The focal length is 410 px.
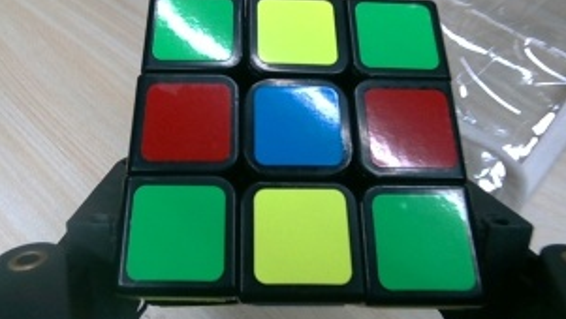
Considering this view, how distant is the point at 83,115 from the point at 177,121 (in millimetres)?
159

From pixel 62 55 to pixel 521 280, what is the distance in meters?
0.222

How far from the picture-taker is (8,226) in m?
0.175

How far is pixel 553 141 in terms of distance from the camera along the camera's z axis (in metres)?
0.199

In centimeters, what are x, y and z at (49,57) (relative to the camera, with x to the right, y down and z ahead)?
(-12.6, -5.5, 20.7)

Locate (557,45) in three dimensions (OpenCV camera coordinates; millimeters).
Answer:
(138, -58, 218)

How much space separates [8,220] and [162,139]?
0.161 meters

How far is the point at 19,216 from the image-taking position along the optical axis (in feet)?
0.580

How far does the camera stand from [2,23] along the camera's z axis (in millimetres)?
214

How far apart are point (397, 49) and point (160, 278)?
0.052m

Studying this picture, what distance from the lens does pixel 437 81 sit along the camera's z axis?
6.9 centimetres

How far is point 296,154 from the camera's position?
0.201ft

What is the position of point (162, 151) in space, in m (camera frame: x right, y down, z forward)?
(-0.018, -0.001, 0.060)

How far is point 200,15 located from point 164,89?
0.015m

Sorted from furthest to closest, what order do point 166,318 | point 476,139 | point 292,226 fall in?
point 476,139, point 166,318, point 292,226

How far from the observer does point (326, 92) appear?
0.213ft

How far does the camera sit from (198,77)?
0.064 meters

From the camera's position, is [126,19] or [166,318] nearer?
[166,318]

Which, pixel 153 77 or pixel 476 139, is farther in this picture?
pixel 476 139

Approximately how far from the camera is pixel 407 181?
64 millimetres

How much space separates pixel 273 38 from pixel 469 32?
0.609 feet

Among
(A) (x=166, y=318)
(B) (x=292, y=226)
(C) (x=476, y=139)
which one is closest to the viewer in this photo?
(B) (x=292, y=226)
